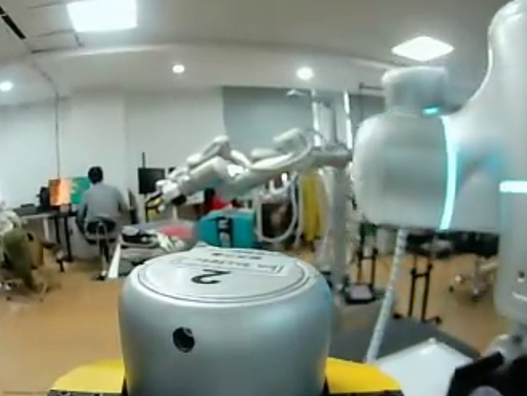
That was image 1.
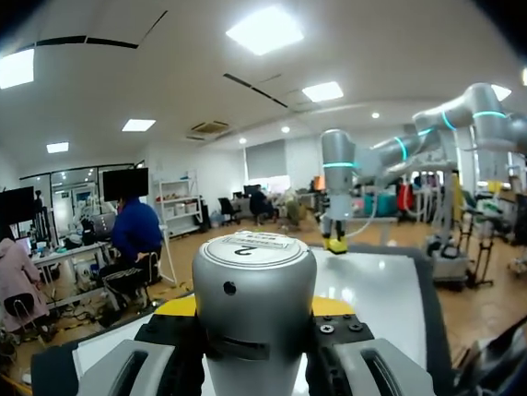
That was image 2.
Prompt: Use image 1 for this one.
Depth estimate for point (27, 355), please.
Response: 170 cm.

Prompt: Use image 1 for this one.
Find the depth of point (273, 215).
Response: About 471 cm.

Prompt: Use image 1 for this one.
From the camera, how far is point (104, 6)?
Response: The camera is 231 cm from point (104, 6).

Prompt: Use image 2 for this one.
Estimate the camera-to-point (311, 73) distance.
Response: Close to 236 cm.

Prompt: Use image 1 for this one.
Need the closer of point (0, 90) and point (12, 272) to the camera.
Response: Point (12, 272) is nearer the lens.

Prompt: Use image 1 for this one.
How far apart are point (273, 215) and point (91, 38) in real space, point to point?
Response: That's roughly 322 cm.

